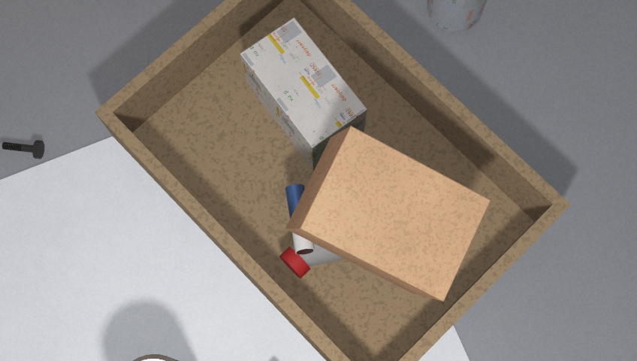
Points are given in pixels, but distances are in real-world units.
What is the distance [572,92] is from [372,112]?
8.45 inches

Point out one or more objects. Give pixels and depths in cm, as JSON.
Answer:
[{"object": "box", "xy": [388, 213], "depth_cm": 71.2}]

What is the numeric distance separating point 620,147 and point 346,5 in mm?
322

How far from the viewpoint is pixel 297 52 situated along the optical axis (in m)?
0.829

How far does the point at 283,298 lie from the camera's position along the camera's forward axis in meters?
0.773

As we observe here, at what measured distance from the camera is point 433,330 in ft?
2.509

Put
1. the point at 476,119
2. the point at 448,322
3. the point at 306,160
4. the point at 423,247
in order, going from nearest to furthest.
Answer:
the point at 423,247
the point at 448,322
the point at 476,119
the point at 306,160

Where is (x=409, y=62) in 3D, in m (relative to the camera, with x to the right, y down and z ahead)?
(0.089, -0.115, 0.833)

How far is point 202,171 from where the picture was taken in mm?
880

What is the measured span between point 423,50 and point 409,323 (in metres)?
0.294

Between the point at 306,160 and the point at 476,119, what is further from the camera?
the point at 306,160

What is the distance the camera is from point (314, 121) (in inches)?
31.88

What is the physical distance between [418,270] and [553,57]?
0.336m

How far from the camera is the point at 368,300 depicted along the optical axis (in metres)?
0.844

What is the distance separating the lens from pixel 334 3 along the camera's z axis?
0.856 metres

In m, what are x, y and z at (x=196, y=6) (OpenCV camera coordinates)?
(-0.134, -0.191, 0.935)

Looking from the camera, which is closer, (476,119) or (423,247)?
(423,247)

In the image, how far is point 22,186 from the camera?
87.9 cm
